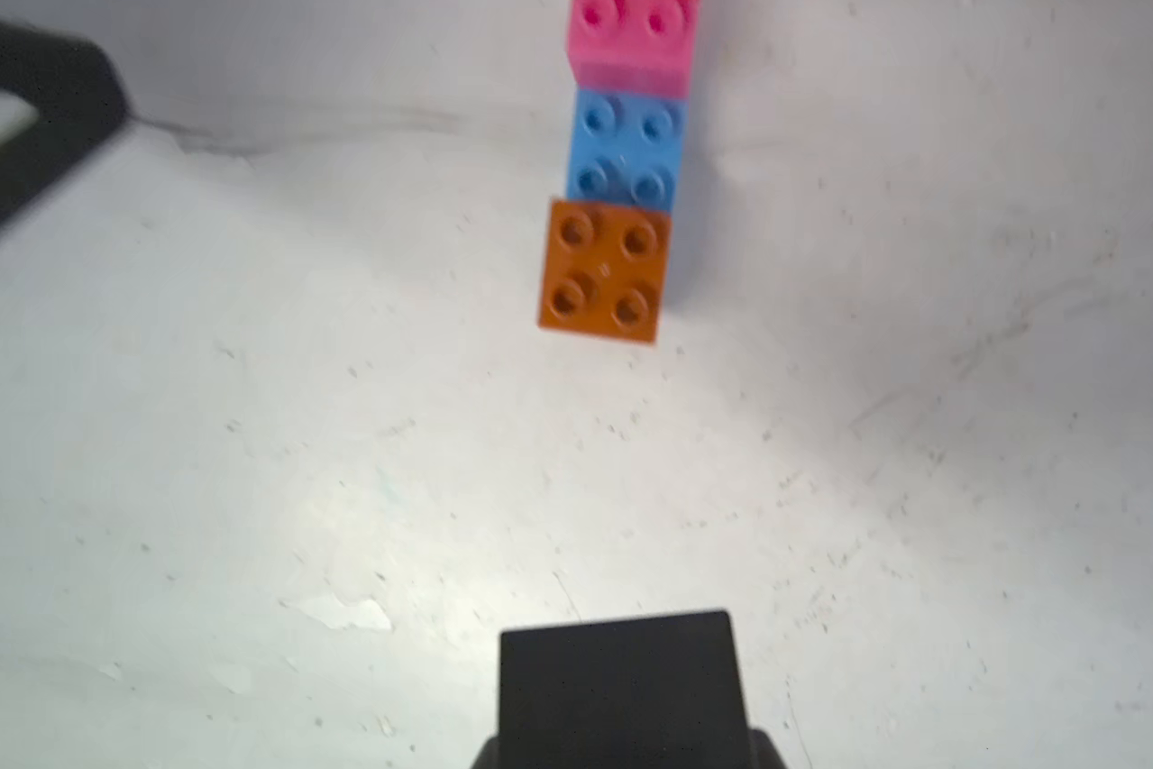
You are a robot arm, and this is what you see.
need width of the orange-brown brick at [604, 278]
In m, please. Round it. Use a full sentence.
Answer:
The orange-brown brick at [604, 278] has a width of 0.03 meters.
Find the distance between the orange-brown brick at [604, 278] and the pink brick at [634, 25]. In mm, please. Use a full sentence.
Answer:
distance from the orange-brown brick at [604, 278] to the pink brick at [634, 25] is roughly 57 millimeters
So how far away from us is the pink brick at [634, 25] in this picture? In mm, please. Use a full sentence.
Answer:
In this image, the depth of the pink brick at [634, 25] is roughly 150 millimeters.
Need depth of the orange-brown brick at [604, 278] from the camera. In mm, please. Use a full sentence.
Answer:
In camera coordinates, the orange-brown brick at [604, 278] has a depth of 157 millimeters.
